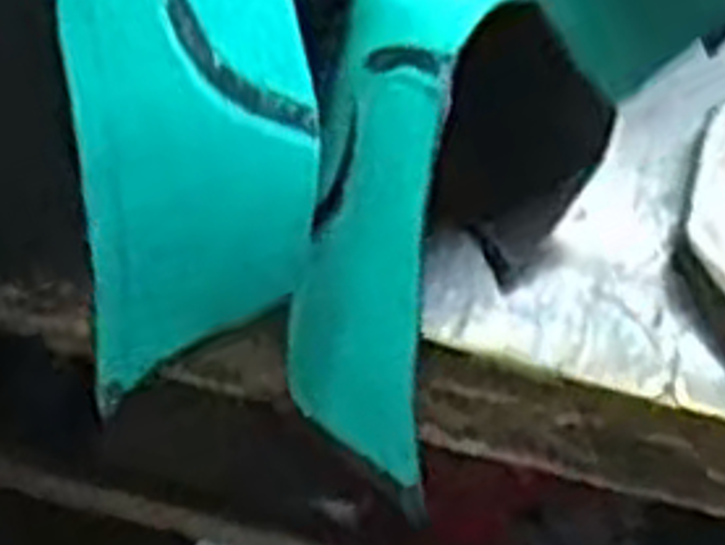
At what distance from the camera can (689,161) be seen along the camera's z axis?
64.4cm

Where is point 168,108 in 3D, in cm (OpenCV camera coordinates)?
(-5.9, -5.0, 51.9)

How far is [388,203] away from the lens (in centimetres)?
55.5

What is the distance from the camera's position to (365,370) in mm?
568

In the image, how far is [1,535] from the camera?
1.118 meters

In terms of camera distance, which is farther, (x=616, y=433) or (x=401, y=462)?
(x=616, y=433)

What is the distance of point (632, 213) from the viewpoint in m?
0.639

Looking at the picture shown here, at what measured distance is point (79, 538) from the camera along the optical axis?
114.2cm

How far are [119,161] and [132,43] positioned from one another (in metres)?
0.036

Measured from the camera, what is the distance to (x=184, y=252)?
537 mm

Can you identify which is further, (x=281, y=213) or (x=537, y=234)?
(x=537, y=234)

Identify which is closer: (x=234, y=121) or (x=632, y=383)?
(x=234, y=121)

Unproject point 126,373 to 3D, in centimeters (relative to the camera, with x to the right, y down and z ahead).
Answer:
(-7.5, 3.2, 53.9)

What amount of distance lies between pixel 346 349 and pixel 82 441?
22.21 inches

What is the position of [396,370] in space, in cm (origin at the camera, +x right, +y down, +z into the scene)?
(1.1, 3.2, 55.1)

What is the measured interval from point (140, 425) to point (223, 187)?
0.591 m

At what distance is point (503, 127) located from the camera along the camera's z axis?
620mm

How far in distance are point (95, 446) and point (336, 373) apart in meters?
0.556

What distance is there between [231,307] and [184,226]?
1.36 inches

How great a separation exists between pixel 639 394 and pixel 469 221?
0.087 meters

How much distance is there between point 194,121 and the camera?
20.60 inches
